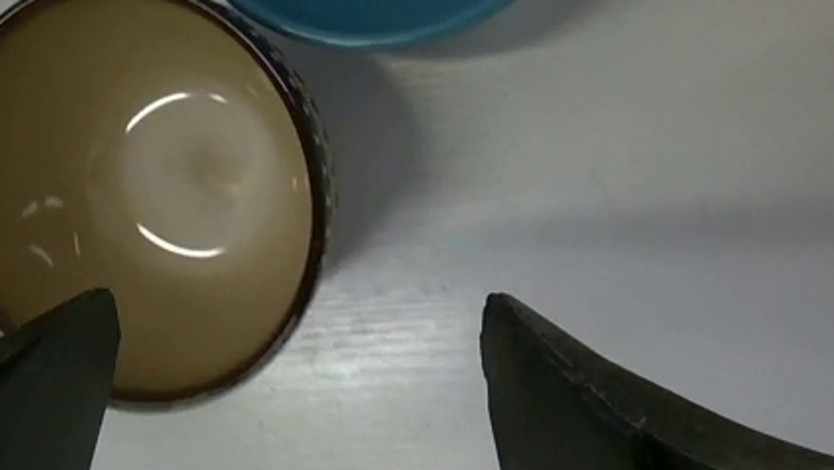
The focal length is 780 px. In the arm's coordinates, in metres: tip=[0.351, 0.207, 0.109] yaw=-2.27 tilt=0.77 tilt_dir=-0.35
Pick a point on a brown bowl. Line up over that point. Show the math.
Brown bowl: at (132, 150)
Spot straight below the gripper: (411, 226)
Offset right in the image ≈ -0.087 m
Offset up in the image ≈ 0.023 m
Image right, in the arm's axes = (cos(yaw), sin(yaw)) = (cos(-2.27), sin(-2.27)) = (-0.644, -0.765)
Image up, in the arm's axes = (-sin(yaw), cos(yaw)) = (0.765, -0.644)
Move = offset right * image right + offset up * image up = -0.087 * (-0.644, -0.765) + 0.023 * (0.765, -0.644) = (0.074, 0.052) m
New position = tip + move = (0.351, 0.207) + (0.074, 0.052) = (0.425, 0.259) m
Length of the move = sqrt(0.074^2 + 0.052^2) = 0.090 m
Lined up before moving (within 0.02 m)? 0.090 >= 0.02, so no
